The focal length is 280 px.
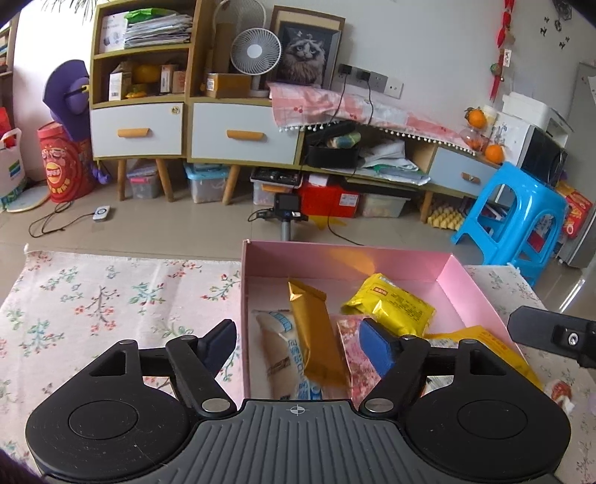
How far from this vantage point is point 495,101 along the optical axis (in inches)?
40.24

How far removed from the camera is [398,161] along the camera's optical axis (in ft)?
3.25

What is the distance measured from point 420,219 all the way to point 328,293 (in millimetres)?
1096

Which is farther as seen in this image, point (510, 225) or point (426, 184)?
point (426, 184)

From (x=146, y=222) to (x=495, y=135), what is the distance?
1641 mm

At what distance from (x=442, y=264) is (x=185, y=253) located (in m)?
0.71

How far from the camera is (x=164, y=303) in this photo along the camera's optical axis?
237 millimetres

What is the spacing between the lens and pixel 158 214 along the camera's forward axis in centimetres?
91.5

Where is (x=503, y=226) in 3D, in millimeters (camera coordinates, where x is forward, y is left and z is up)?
(1052, -967, 147)

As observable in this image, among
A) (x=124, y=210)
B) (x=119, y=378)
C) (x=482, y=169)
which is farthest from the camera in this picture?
(x=482, y=169)

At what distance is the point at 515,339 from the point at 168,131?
38.53 inches

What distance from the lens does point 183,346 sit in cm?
9.1

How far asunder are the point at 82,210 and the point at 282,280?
1.03 metres

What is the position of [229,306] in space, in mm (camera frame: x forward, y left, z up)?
(252, 65, -46)

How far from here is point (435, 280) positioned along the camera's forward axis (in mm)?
328

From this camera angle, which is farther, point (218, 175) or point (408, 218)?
point (408, 218)

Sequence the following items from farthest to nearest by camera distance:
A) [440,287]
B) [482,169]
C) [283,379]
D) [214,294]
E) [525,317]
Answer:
[482,169]
[440,287]
[214,294]
[283,379]
[525,317]

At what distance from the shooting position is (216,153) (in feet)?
2.84

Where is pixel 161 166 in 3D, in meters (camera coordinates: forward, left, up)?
(0.884, 0.500, 0.331)

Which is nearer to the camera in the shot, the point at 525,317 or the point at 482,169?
the point at 525,317

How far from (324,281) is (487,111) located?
1.42 metres

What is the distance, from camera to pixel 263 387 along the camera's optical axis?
18.1cm

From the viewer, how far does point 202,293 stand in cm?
25.7
